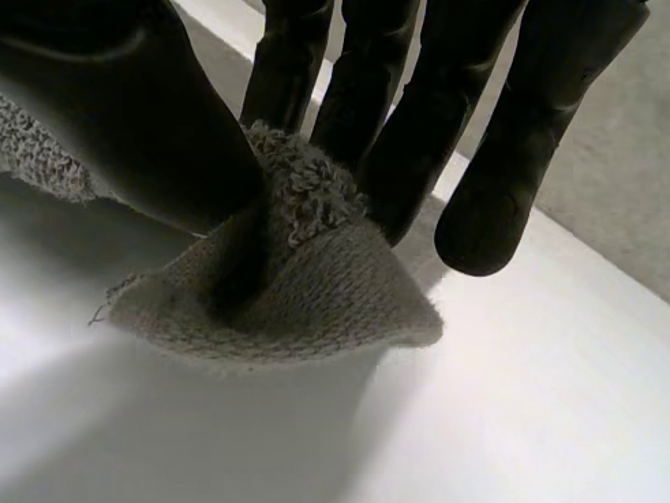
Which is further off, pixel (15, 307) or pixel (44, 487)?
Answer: pixel (15, 307)
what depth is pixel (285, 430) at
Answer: 167mm
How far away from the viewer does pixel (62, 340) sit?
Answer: 152mm
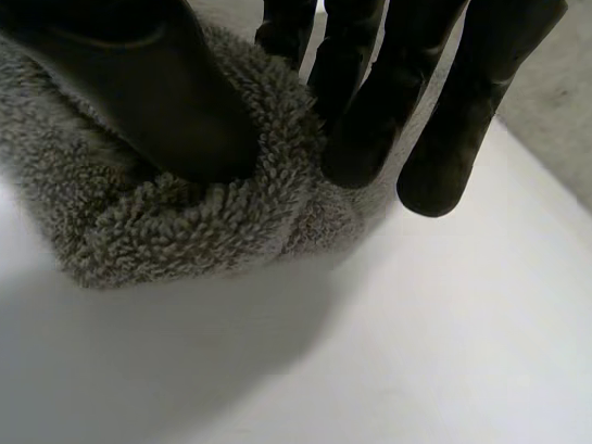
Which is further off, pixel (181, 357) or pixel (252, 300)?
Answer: pixel (252, 300)
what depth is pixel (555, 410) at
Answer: 206mm
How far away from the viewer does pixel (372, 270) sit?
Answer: 191mm
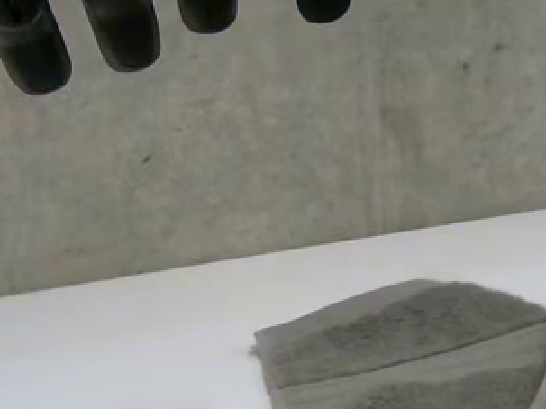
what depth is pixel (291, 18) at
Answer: 641mm
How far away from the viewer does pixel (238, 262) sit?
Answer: 649mm
